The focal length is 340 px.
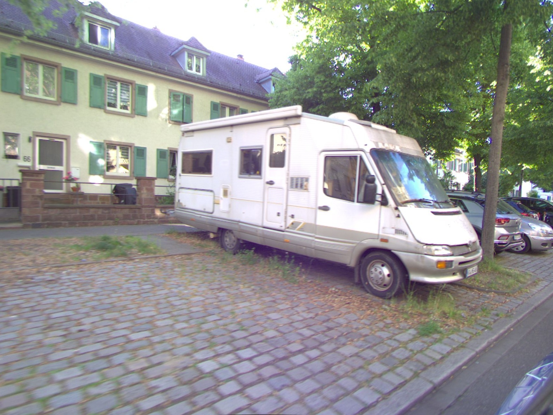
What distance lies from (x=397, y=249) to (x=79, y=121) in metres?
13.8

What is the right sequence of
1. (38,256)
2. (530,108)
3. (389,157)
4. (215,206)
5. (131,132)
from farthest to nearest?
1. (530,108)
2. (131,132)
3. (215,206)
4. (38,256)
5. (389,157)

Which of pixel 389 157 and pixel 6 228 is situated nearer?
pixel 389 157

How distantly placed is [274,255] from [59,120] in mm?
11160

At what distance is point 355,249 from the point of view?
5300 millimetres

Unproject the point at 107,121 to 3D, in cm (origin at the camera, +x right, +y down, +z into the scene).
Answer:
(-731, -359, 1452)

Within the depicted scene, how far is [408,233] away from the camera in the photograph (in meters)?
4.75

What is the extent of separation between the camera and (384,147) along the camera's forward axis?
5164 mm

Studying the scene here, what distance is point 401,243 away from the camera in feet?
15.7

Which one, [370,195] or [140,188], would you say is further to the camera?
[140,188]

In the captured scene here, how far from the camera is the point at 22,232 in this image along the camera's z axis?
859 centimetres

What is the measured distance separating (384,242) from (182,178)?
5.63m

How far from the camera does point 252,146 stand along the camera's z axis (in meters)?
6.76

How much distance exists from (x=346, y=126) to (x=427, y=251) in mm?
2112

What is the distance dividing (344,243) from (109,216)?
8.55 m

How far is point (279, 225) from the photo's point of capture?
20.7 ft

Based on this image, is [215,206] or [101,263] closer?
[101,263]

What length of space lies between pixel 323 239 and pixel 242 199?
2.19m

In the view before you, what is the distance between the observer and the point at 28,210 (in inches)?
372

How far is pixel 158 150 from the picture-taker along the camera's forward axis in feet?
52.7

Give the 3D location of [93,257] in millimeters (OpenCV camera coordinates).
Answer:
(-3348, 875, 6149)

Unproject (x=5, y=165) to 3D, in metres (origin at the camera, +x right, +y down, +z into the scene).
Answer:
(-9.94, -1.50, 12.15)

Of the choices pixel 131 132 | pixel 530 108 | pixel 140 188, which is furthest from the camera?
pixel 530 108
